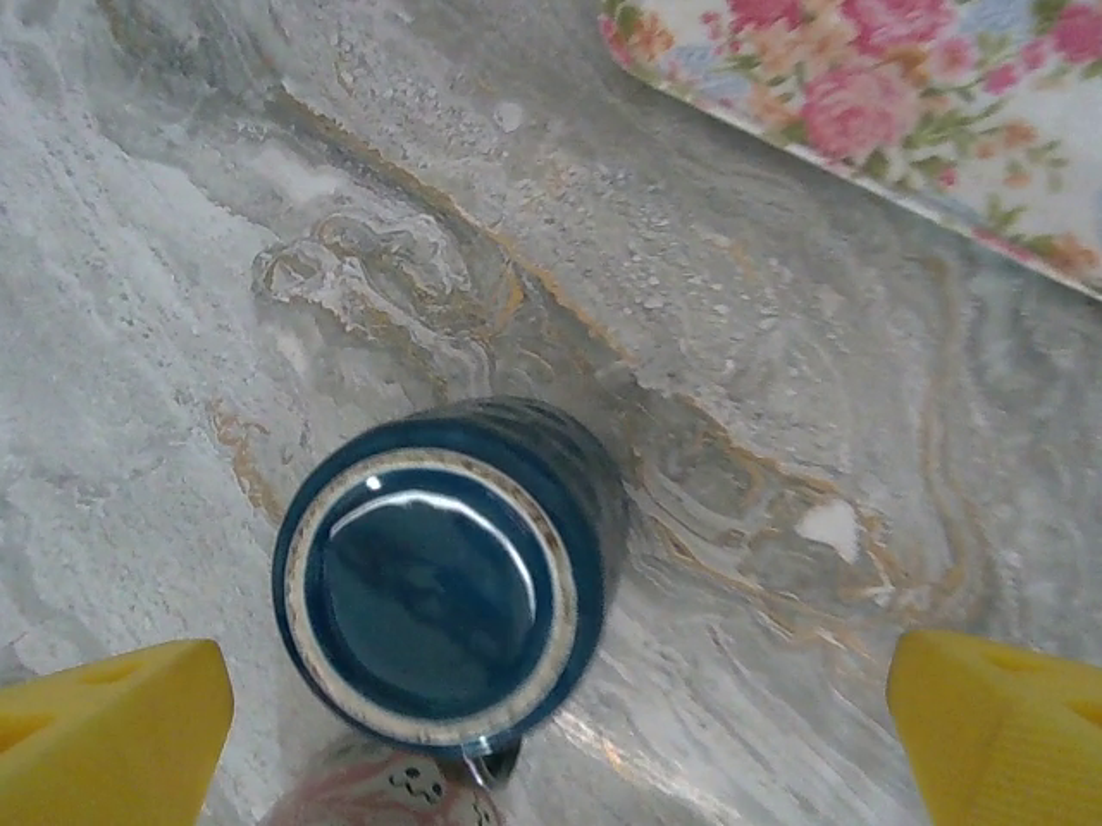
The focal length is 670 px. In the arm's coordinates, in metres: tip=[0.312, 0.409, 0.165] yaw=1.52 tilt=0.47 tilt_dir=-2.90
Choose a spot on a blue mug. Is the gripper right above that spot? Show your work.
Blue mug: pixel (450, 551)
Where the gripper would land: (598, 571)
Gap right in the picture ≈ -0.034 m
Gap up in the picture ≈ 0.005 m
Picture right, in the arm's axes = (cos(yaw), sin(yaw)) = (cos(1.52), sin(1.52)) = (0.051, 0.999)
Picture up, in the arm's axes = (-sin(yaw), cos(yaw)) = (-0.999, 0.051)
Move = gap right × picture right + gap up × picture up = -0.034 × (0.051, 0.999) + 0.005 × (-0.999, 0.051) = (-0.007, -0.034) m
New position = tip + move = (0.312, 0.409) + (-0.007, -0.034) = (0.305, 0.375) m
Distance to move = √((-0.007)² + (-0.034)²) = 0.035 m
Lined up (within 0.02 m)? 0.035 ≥ 0.02, so no
